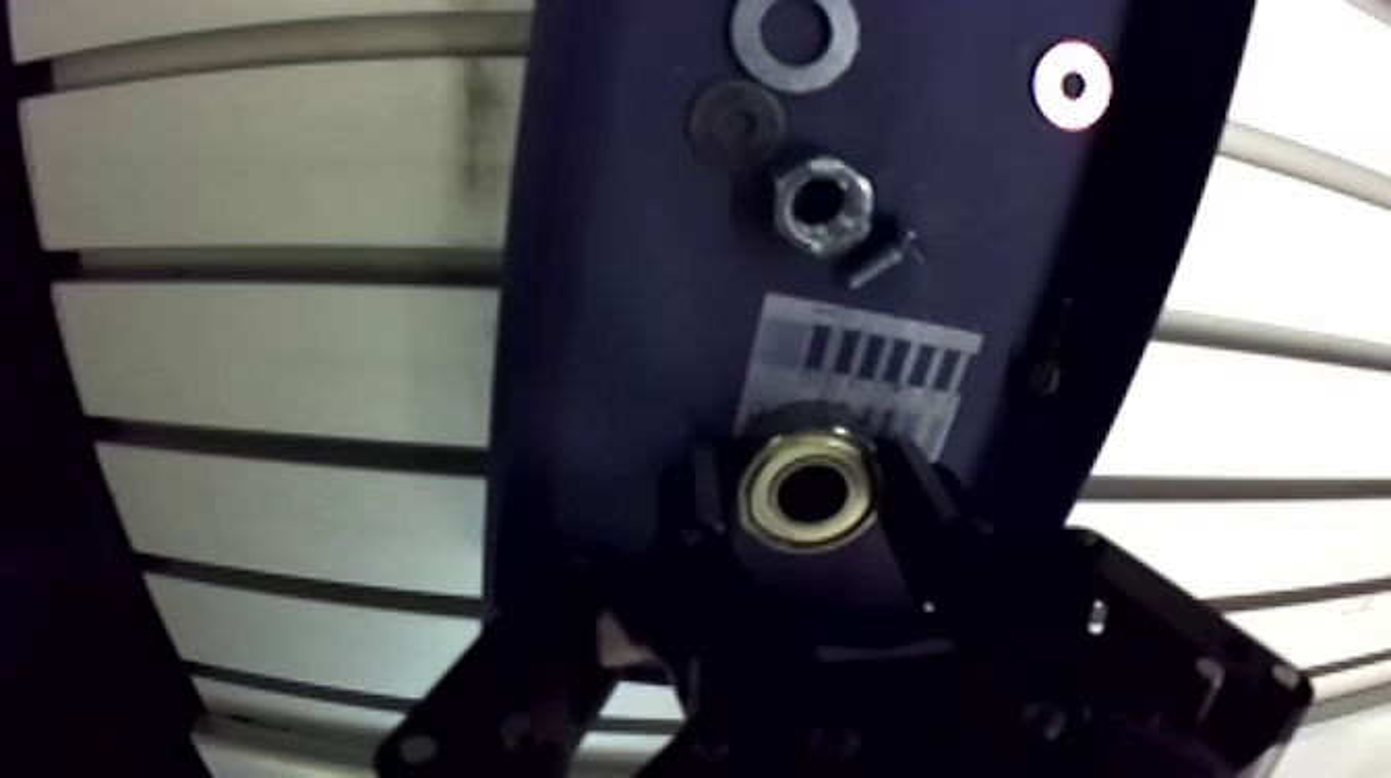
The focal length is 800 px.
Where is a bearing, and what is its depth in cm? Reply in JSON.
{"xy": [812, 491], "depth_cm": 17.7}
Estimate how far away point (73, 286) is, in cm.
16.4
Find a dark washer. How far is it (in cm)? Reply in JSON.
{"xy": [735, 118], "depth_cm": 14.2}
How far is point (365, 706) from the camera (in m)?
0.24
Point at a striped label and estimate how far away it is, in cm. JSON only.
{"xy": [860, 369], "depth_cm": 16.9}
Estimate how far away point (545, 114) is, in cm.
12.4
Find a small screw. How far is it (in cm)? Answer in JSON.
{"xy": [880, 259], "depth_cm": 15.1}
